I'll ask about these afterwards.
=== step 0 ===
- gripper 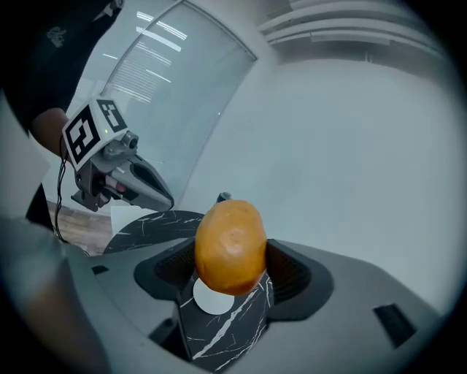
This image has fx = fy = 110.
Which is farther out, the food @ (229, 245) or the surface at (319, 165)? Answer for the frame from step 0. Of the food @ (229, 245) and the surface at (319, 165), the one sitting further away is the surface at (319, 165).
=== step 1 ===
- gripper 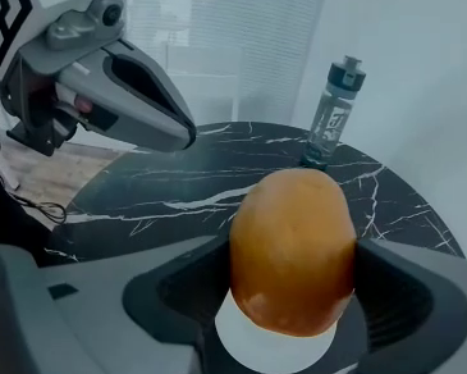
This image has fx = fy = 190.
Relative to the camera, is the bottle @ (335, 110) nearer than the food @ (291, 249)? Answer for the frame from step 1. nope
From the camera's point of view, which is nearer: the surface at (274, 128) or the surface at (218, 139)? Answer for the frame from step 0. Between the surface at (218, 139) and the surface at (274, 128), the nearer to the camera turns out to be the surface at (274, 128).
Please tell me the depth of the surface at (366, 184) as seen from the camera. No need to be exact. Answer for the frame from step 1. The surface at (366, 184) sits 40 cm from the camera.
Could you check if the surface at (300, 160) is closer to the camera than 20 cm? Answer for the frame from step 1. nope
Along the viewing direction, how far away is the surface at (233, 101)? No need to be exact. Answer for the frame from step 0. From the look of it, the surface at (233, 101) is 102 cm from the camera.
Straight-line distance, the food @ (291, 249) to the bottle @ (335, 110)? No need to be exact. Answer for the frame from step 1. The actual distance between the food @ (291, 249) and the bottle @ (335, 110) is close to 33 cm.
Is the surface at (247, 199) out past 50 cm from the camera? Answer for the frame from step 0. yep
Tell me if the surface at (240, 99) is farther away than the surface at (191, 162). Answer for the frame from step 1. yep
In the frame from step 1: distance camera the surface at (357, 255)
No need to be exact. The surface at (357, 255) sits 7 cm from the camera.
